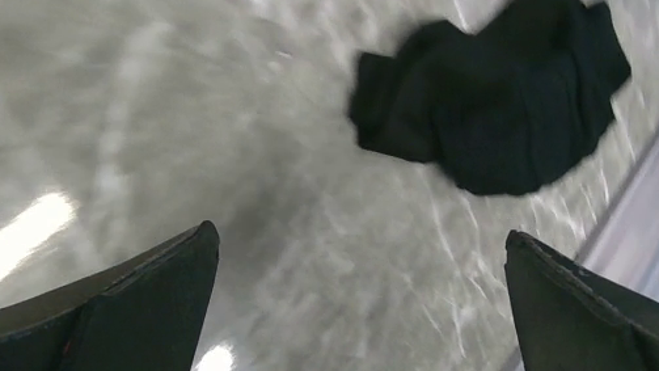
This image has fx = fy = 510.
> Tell me how much farther the gripper must advance to line up with the underwear at (494, 98). No need to be exact. Write numbers in words.
Sixteen centimetres.
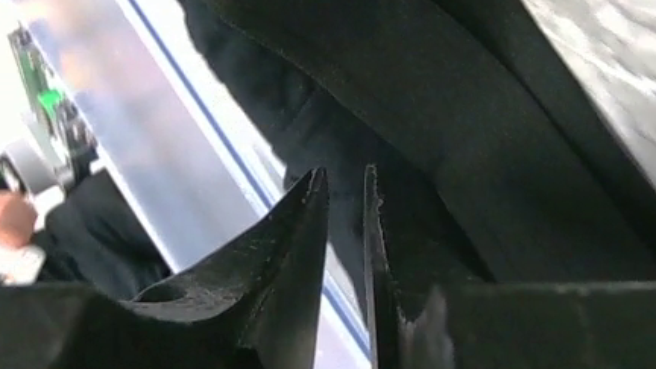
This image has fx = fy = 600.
> Tell me how much farther the gripper must advance to line up with the underwear at (369, 37). No need to be exact. Write numbers in words.
Three centimetres.
